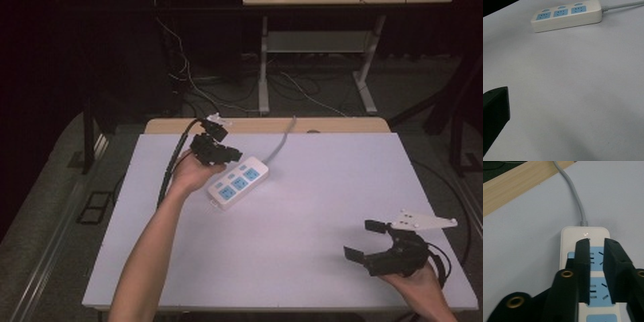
<question>Work out how far the power strip at (585, 232) is from the camera's viewpoint.
[A] 11 centimetres [B] 6 centimetres [C] 21 centimetres</question>
<answer>[C] 21 centimetres</answer>
<question>distance from camera to the point at (520, 227)?
[A] 25 centimetres [B] 14 centimetres</question>
<answer>[A] 25 centimetres</answer>
<question>what is distance between the point at (598, 249) and the power strip at (585, 232)
[A] 3 centimetres [B] 1 centimetre</question>
<answer>[A] 3 centimetres</answer>
<question>Would you say the point at (572, 291) is behind the point at (598, 249), depth-wise, from the camera's view?
[A] Yes [B] No</question>
<answer>[B] No</answer>
<question>Which is the more faraway one, the point at (523, 283) or the point at (554, 205)?
[A] the point at (523, 283) [B] the point at (554, 205)</question>
<answer>[B] the point at (554, 205)</answer>
<question>How far away from the viewer does the point at (528, 223) sit?
[A] 87 centimetres [B] 47 centimetres [C] 25 centimetres</question>
<answer>[C] 25 centimetres</answer>
